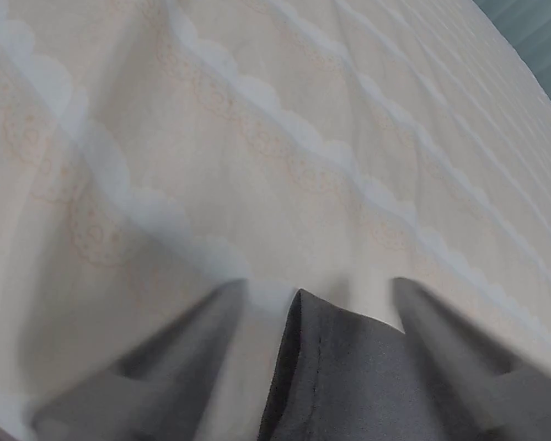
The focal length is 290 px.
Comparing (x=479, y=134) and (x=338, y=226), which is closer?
(x=338, y=226)

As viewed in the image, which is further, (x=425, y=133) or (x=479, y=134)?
(x=479, y=134)

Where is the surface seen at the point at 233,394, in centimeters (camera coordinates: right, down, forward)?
(-1.6, 6.3, 10.0)

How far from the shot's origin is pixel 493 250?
0.201m

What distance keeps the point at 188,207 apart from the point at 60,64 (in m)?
0.081

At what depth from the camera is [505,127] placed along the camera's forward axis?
312 mm

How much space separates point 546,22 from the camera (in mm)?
745

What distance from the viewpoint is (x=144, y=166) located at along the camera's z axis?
0.105 metres

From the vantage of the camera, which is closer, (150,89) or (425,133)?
(150,89)

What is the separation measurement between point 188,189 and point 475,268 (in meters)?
0.198

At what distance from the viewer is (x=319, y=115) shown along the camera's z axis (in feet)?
0.492

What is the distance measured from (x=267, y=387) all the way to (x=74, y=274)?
77 mm

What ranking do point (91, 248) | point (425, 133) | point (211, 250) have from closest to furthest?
point (91, 248) < point (211, 250) < point (425, 133)

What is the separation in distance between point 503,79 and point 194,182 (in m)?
0.611

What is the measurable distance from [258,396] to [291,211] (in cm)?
7.5

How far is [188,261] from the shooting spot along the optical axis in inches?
4.14

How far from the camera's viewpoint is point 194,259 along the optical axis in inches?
4.20

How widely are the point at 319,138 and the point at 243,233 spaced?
6.6 cm

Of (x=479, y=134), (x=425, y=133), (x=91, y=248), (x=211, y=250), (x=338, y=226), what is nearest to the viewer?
(x=91, y=248)

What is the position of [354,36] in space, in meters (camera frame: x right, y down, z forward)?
(0.061, -0.144, 0.190)

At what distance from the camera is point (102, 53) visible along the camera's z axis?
90mm

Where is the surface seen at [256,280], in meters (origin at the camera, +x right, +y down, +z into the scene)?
(-0.007, 0.023, 0.115)

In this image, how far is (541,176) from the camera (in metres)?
0.340
